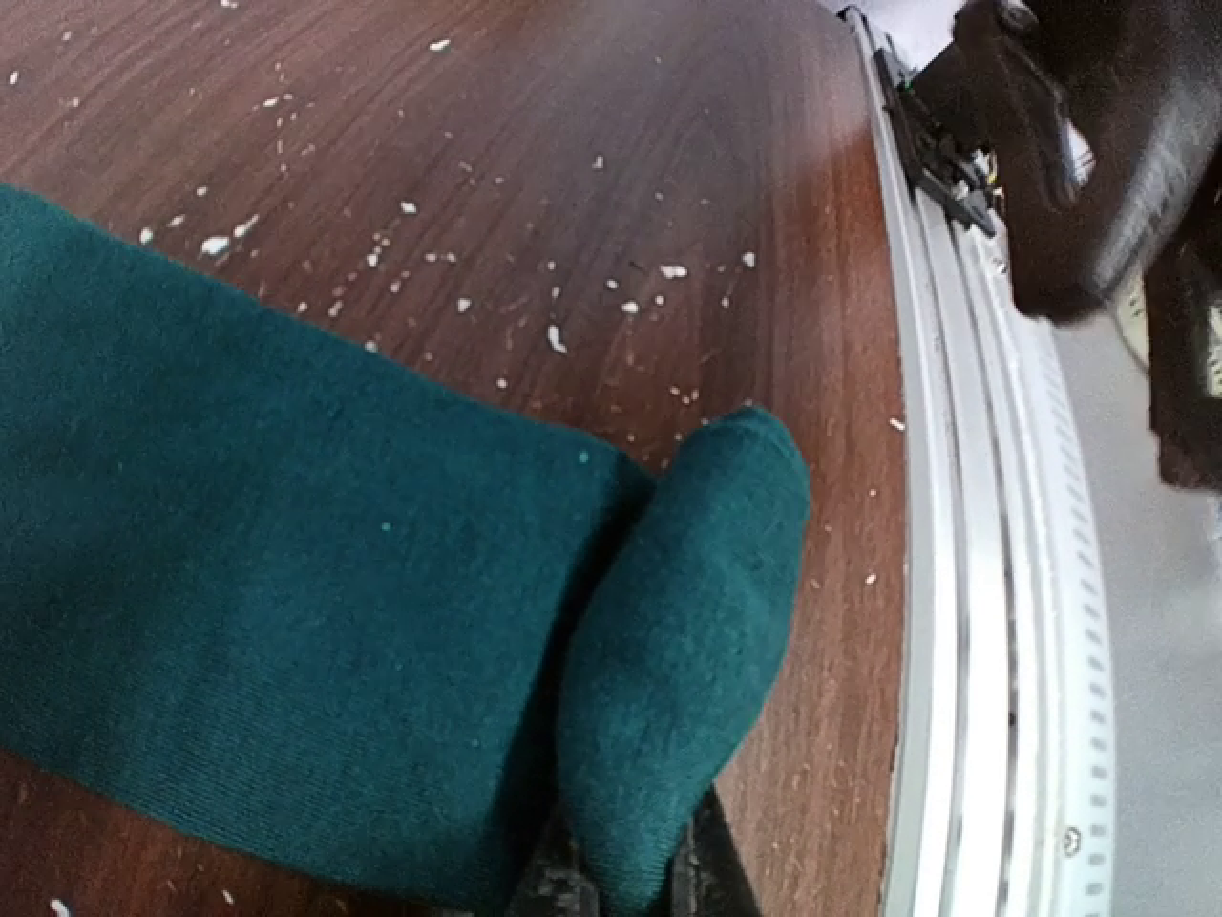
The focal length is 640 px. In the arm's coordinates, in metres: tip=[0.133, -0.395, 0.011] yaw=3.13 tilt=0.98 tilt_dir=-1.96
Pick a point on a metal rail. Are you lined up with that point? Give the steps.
Metal rail: at (953, 574)
Spot straight below the gripper: (634, 805)
Offset right in the picture ≈ 0.114 m
Offset up in the picture ≈ 0.056 m
Picture right, in the arm's axes = (cos(yaw), sin(yaw)) = (cos(3.13), sin(3.13)) = (-1.000, 0.012)
Picture up, in the arm's axes = (-sin(yaw), cos(yaw)) = (-0.012, -1.000)
Move = offset right × picture right + offset up × picture up = 0.114 × (-1.000, 0.012) + 0.056 × (-0.012, -1.000) = (-0.115, -0.055) m
New position = tip + move = (0.133, -0.395) + (-0.115, -0.055) = (0.018, -0.450) m
Distance to move = √((-0.115)² + (-0.055)²) = 0.127 m
Lined up (within 0.02 m)? 0.127 ≥ 0.02, so no
